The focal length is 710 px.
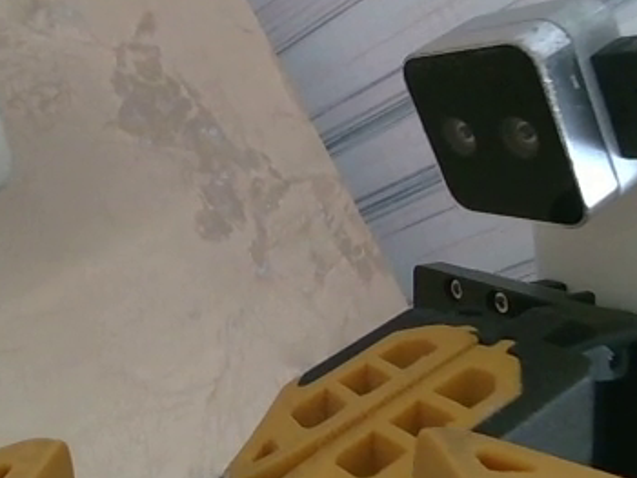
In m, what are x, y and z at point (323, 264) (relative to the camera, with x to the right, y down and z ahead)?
(0.002, 0.020, 0.562)

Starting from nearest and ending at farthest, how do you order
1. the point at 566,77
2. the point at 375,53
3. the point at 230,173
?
the point at 566,77, the point at 230,173, the point at 375,53

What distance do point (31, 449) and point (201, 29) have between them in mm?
498

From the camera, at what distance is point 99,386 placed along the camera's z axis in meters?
0.342

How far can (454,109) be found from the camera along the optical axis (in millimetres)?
162

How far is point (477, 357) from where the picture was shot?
0.147 m

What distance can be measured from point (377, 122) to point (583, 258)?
0.523 m

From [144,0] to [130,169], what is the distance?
0.151 m

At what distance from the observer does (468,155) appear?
166 mm

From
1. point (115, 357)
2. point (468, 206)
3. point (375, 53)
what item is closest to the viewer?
point (468, 206)

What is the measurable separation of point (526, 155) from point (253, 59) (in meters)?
0.471

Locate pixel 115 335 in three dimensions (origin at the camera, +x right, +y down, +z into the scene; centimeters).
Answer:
(-10.6, 5.0, 36.2)

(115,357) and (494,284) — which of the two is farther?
(115,357)

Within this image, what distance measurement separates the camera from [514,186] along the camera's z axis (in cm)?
16.0

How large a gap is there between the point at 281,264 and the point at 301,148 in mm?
131

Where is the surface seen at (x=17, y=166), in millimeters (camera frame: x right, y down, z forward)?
(-154, -37, 346)

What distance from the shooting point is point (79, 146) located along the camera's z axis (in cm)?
38.8

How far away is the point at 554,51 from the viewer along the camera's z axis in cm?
13.8

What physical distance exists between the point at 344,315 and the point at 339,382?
405 mm

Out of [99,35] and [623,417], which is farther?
[99,35]

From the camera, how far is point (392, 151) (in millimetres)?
692

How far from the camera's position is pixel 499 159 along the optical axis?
15.9 centimetres

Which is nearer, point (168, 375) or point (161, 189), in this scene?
point (168, 375)
